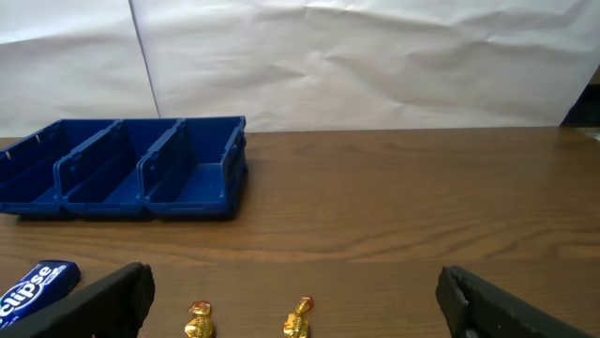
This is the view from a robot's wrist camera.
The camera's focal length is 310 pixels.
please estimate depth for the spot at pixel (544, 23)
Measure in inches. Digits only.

20.1

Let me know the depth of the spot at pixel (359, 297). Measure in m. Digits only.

0.282

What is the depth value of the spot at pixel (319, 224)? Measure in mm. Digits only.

372

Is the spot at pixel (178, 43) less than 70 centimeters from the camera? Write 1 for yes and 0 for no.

1

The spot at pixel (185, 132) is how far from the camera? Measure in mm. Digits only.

460

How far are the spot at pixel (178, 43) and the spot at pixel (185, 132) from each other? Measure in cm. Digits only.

18.2

